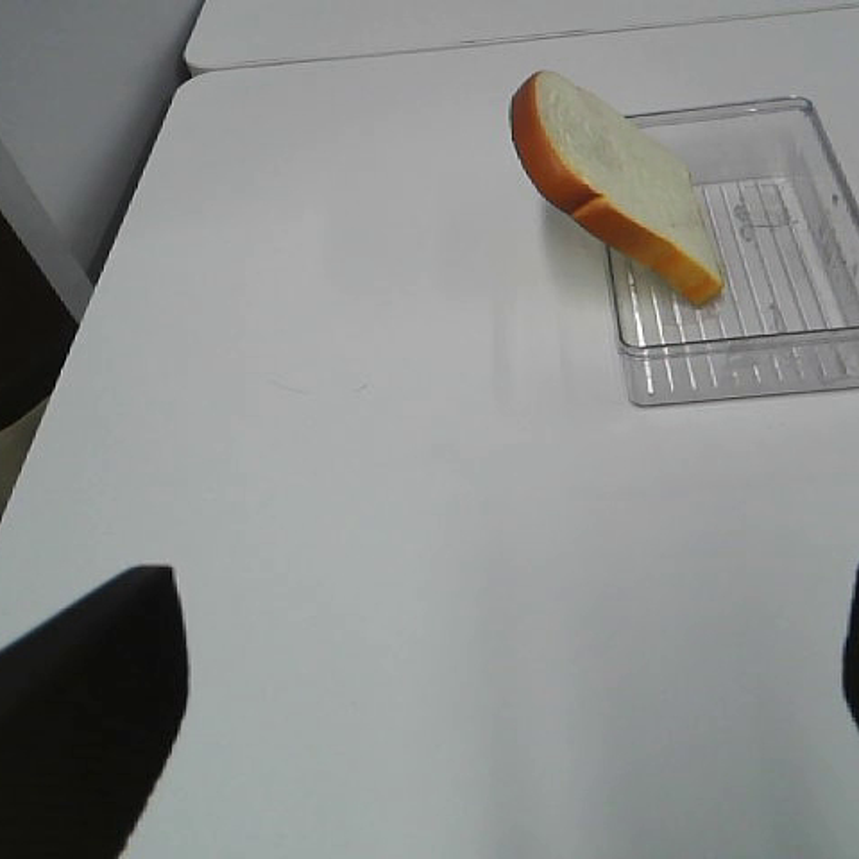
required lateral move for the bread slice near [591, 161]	right
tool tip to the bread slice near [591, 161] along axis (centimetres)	35.2
